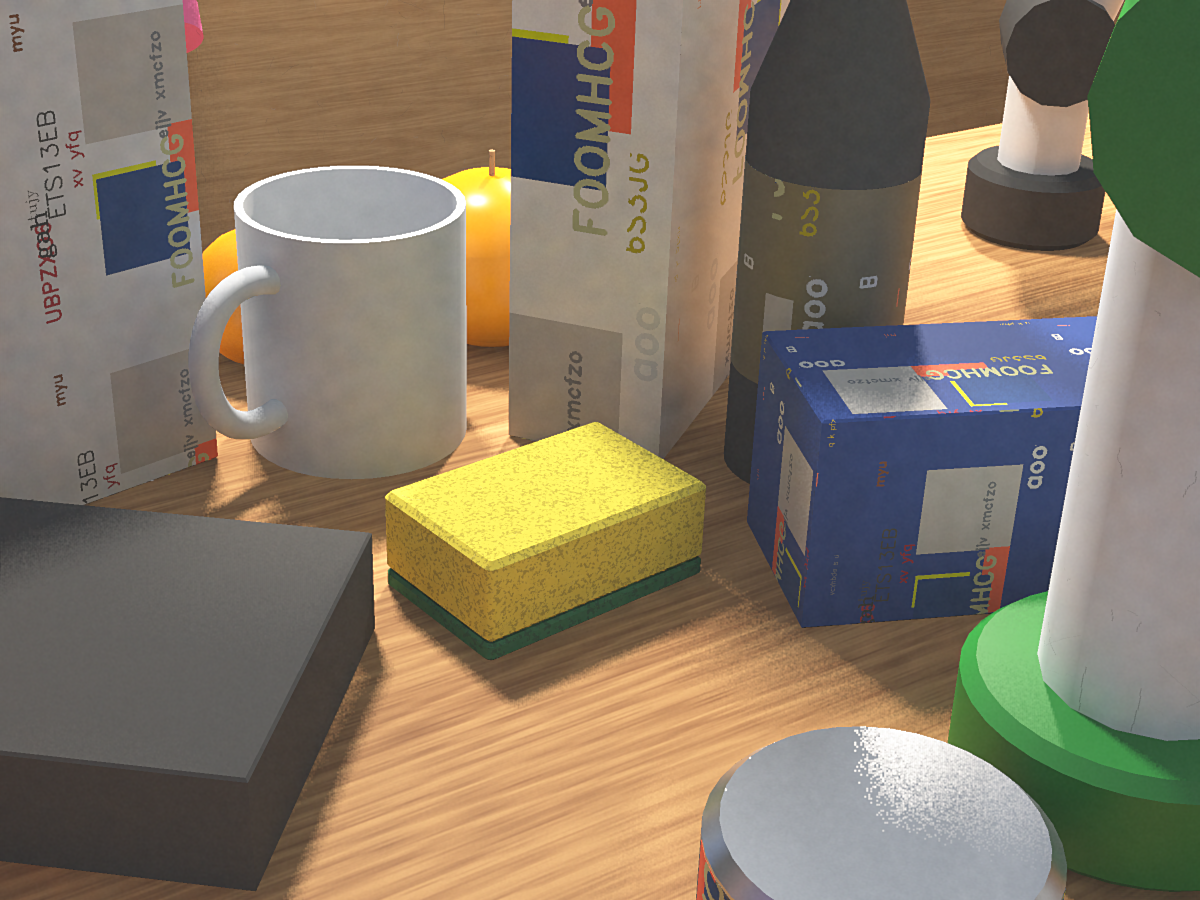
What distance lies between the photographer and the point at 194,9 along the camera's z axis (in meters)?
0.818

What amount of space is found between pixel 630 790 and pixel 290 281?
222 millimetres

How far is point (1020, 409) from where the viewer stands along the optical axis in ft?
1.711

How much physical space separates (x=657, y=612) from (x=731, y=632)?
2.5 centimetres

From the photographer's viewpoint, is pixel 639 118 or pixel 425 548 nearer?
pixel 425 548

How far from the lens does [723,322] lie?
2.242 feet

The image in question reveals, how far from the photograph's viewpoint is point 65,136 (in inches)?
21.38

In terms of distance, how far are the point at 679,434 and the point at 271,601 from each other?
215 millimetres

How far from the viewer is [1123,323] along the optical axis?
408 mm

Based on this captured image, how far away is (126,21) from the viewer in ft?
1.785

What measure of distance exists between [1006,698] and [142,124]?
32.3 cm

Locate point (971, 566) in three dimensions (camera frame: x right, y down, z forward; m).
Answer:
(0.116, 0.036, 0.544)

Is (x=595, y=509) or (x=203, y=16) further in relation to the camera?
(x=203, y=16)

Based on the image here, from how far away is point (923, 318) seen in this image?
769 millimetres

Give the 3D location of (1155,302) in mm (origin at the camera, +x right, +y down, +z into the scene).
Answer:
(127, -34, 397)

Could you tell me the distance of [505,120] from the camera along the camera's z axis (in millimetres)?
1177

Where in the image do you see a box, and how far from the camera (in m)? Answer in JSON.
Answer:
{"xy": [915, 464], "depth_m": 0.523}

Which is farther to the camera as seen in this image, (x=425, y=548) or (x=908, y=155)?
(x=908, y=155)
